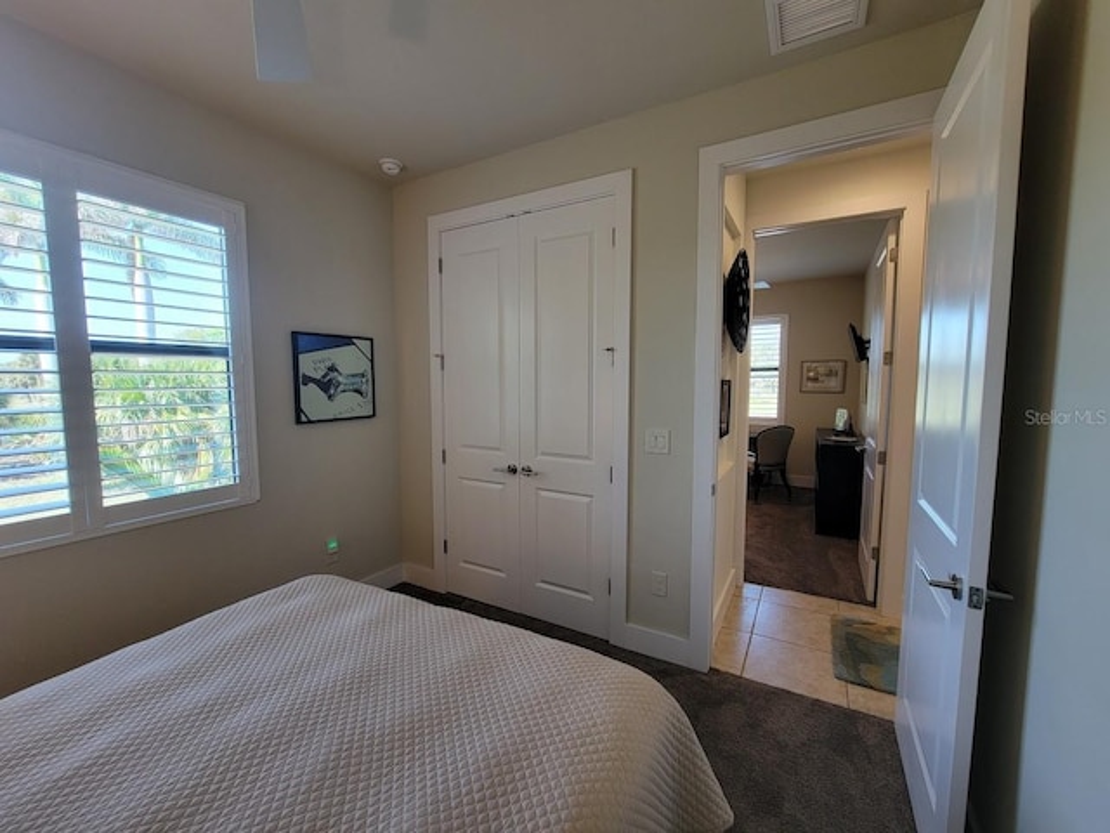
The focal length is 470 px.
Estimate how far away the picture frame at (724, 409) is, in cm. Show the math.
Edge pixels: (726, 379), (724, 437)
True size ~ 32.3 cm
Apparent size = sqrt((726 - 724)**2 + (437 - 379)**2) = 58 px
Distance from the camera = focal length * true size / apparent size = 470 * 32.3 / 58 = 261.7 cm
